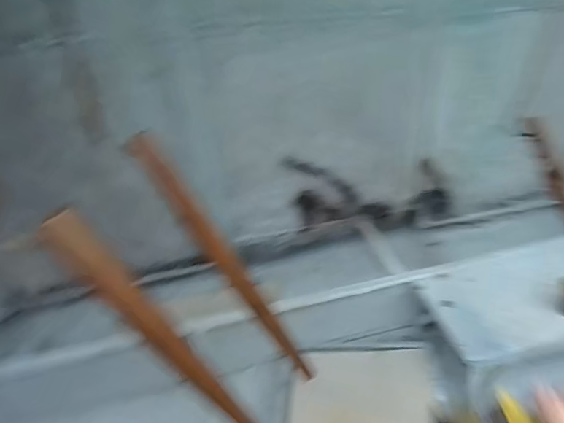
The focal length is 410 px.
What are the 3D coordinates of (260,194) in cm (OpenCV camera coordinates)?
(-10.5, -8.7, 217.0)

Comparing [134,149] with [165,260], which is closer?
[134,149]

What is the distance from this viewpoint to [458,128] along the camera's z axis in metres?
2.03

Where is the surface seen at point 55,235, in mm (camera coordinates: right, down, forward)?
(-192, 21, 380)

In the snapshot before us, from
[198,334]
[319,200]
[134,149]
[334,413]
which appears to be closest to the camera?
[134,149]

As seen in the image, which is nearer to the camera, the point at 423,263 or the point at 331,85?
the point at 331,85

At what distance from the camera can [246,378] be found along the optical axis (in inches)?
63.97

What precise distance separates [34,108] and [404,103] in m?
1.53

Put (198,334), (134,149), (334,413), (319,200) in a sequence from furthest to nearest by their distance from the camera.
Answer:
(319,200) > (198,334) > (334,413) > (134,149)

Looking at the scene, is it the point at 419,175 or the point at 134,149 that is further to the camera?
the point at 419,175

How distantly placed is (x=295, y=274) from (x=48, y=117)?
4.548 ft

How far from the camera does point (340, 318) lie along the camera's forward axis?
1903 mm

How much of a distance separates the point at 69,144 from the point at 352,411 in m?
1.46

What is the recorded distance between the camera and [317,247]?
2342mm

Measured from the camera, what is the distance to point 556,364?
157.0cm

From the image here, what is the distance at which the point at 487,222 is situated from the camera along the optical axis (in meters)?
2.27

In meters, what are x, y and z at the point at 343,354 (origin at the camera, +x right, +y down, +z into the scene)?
(0.235, 0.542, 1.534)

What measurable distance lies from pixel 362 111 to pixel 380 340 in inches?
44.15

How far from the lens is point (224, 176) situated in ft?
6.81

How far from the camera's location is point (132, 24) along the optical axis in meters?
1.62

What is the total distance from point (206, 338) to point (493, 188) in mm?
1690

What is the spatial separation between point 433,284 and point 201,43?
1467 mm

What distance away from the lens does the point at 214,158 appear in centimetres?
202.5
